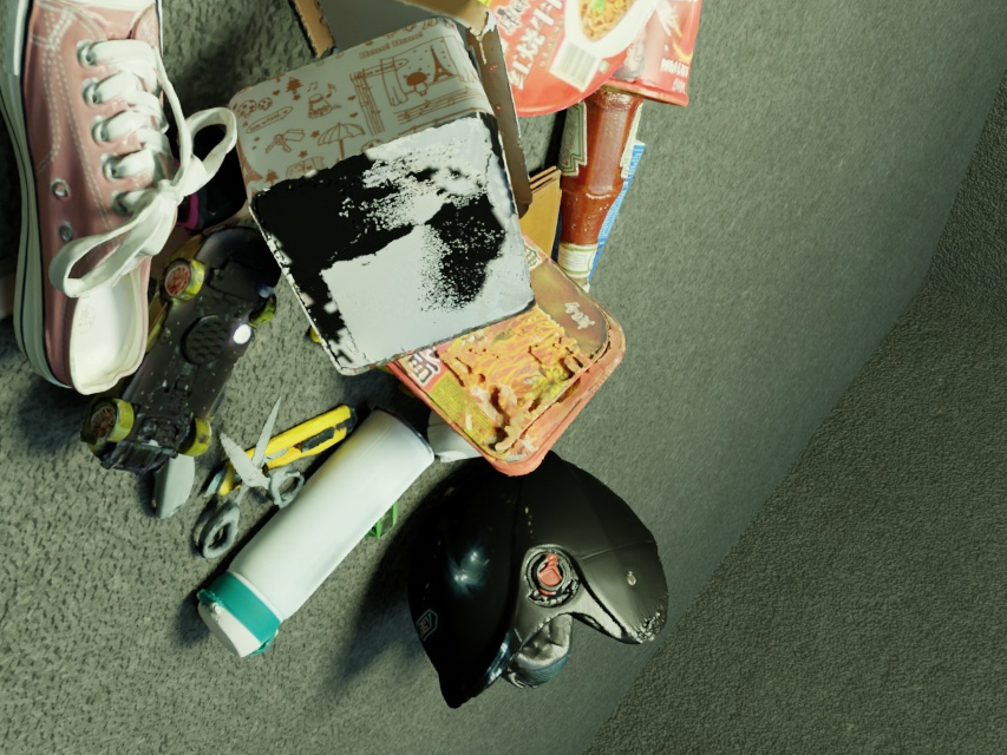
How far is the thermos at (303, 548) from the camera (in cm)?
87.2
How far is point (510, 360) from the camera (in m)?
0.814
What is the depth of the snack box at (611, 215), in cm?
103.6
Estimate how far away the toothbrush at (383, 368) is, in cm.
86.6
